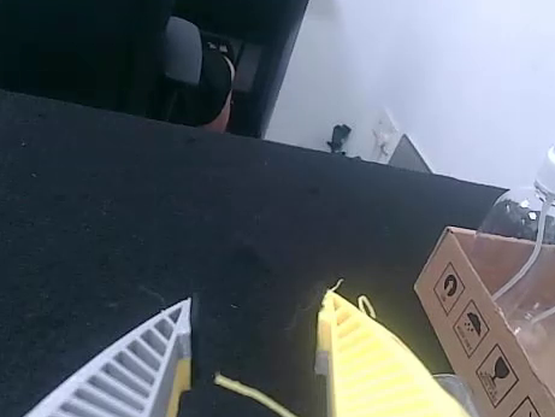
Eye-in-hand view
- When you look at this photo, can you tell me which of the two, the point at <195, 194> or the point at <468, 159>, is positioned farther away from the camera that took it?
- My answer is the point at <468, 159>.
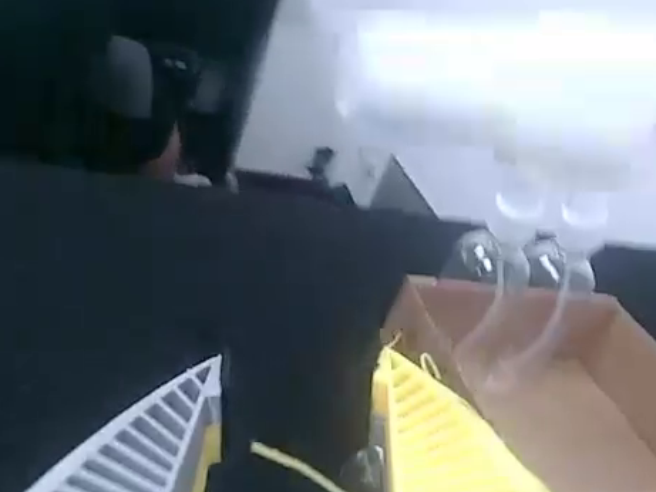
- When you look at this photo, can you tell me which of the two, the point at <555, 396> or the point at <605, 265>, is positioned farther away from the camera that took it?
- My answer is the point at <605, 265>.
